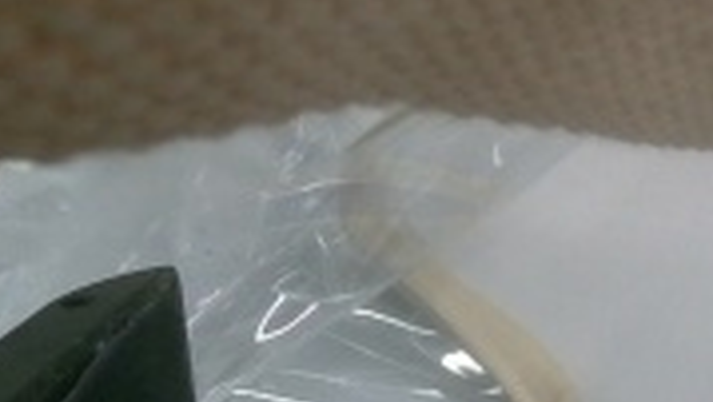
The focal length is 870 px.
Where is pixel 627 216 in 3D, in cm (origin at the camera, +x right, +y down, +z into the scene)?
(6.8, 0.4, 20.9)

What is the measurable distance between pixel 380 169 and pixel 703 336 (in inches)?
3.47

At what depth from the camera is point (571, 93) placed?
2.58 inches

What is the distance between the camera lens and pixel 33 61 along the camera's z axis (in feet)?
0.115

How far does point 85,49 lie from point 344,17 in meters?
0.015

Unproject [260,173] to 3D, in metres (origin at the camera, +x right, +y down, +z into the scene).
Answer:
(-0.022, -0.006, 0.215)

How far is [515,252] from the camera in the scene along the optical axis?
19.8 centimetres

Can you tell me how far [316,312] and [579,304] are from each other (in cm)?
5.8

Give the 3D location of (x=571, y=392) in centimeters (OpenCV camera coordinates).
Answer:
(4.1, 3.7, 16.0)

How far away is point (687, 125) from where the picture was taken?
0.254 ft

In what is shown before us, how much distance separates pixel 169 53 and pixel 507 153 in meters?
0.194

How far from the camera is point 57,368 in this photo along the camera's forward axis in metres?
0.072

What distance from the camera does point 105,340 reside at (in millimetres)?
78

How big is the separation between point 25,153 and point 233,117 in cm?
1.1

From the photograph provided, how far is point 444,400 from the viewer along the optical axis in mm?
161

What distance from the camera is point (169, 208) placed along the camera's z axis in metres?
0.203

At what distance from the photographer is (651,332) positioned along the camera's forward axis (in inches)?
7.11
